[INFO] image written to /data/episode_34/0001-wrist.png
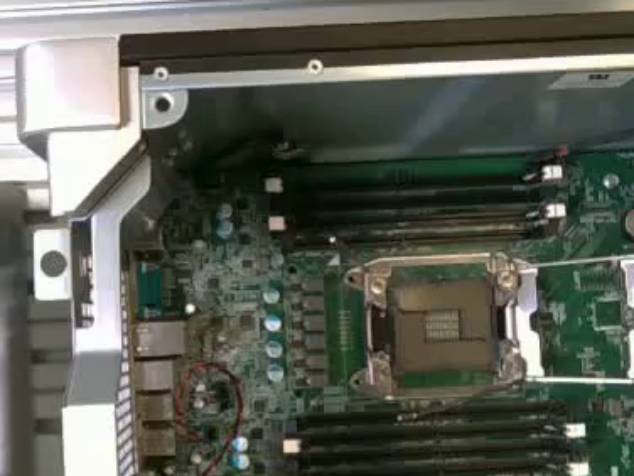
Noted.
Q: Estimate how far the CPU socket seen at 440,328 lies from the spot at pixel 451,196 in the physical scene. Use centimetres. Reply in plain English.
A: ~7 centimeters
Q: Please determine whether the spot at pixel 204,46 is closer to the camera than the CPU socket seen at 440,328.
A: Yes
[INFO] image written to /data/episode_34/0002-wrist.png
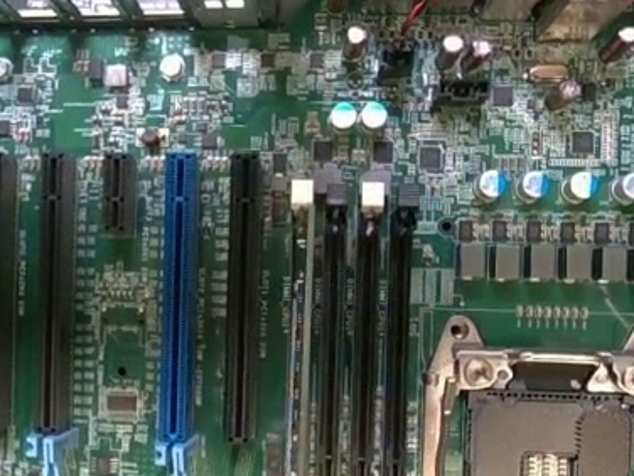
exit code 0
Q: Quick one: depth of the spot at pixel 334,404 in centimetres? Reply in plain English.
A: The camera is 21 centimeters from the spot at pixel 334,404.
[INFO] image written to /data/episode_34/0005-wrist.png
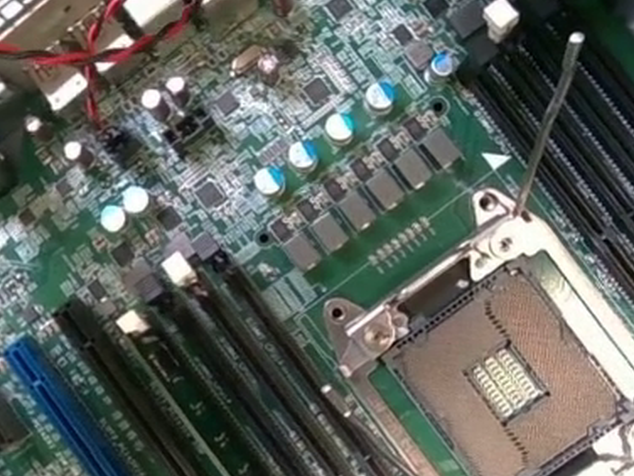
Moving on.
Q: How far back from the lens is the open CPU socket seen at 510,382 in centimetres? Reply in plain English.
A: Maybe 21 centimeters.
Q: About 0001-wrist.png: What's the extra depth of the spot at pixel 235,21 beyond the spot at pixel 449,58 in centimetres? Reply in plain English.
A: 17 centimeters, approximately.
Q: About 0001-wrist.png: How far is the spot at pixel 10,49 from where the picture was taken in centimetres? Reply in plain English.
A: Approximately 38 centimeters.
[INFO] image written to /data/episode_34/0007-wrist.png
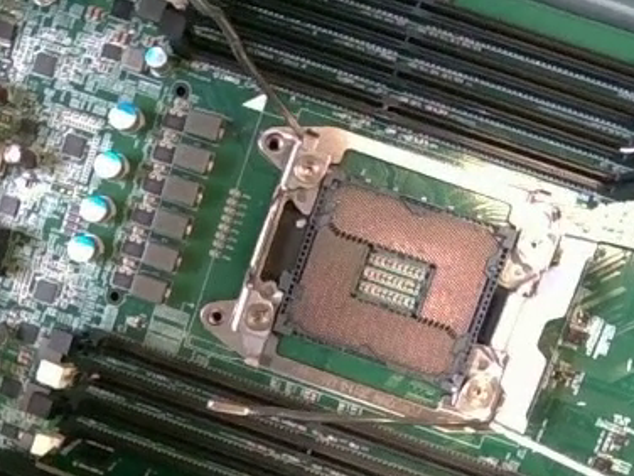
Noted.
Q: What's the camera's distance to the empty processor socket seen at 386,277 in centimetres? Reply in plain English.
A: Roughly 21 centimeters from the viewpoint.
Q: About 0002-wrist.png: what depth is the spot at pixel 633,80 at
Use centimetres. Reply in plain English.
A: About 22 centimeters.
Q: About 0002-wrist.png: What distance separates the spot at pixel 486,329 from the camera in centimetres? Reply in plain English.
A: The depth is 21 centimeters.
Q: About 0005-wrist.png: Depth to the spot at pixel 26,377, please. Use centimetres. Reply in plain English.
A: The spot at pixel 26,377 sits about 20 centimeters away.
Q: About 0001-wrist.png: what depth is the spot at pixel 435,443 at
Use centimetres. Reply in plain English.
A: Roughly 36 centimeters from the viewpoint.
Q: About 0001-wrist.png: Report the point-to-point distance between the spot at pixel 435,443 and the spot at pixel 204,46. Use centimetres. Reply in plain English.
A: Just about 24 centimeters.
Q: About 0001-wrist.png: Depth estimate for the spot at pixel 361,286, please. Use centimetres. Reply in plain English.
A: Roughly 37 centimeters.
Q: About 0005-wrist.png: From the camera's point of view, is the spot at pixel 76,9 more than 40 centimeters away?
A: No
